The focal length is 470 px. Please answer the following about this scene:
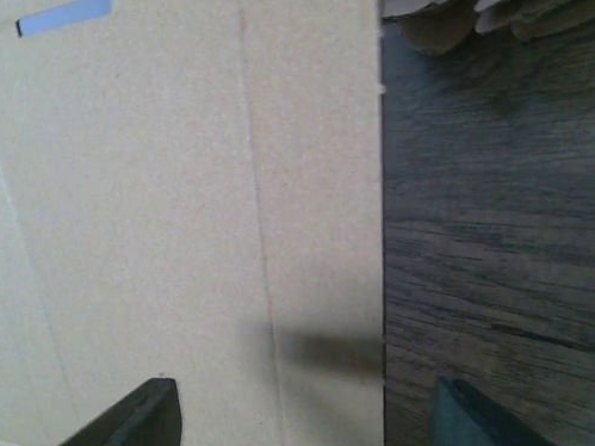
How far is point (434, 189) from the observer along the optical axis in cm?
17.7

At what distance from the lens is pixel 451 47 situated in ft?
0.62

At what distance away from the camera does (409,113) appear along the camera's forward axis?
0.20 meters

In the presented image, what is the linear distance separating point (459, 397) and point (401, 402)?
0.08 meters

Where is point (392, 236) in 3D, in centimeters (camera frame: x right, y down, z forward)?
(3.8, 0.6, 18.6)

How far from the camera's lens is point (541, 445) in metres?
0.06

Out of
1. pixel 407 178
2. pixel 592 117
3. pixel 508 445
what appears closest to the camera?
pixel 508 445

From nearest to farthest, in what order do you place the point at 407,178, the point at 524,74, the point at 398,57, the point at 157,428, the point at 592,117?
the point at 157,428 < the point at 592,117 < the point at 524,74 < the point at 407,178 < the point at 398,57

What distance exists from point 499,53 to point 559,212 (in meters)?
0.07

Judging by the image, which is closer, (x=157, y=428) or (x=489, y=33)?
(x=157, y=428)

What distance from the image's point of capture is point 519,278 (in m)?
0.14

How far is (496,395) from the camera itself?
134mm

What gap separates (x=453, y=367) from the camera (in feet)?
0.48

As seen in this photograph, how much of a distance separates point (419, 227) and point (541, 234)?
0.05 meters

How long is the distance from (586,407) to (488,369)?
0.091 feet

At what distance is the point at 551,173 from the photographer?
0.14 metres

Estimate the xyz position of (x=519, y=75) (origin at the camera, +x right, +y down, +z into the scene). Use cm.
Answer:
(7.8, -5.2, 16.5)

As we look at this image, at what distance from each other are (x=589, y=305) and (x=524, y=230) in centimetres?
3.0

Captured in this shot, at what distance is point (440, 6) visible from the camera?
19.8cm

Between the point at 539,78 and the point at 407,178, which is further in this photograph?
the point at 407,178

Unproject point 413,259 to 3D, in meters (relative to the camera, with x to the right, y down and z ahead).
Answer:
(0.043, 0.014, 0.174)

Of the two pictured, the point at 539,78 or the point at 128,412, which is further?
the point at 539,78
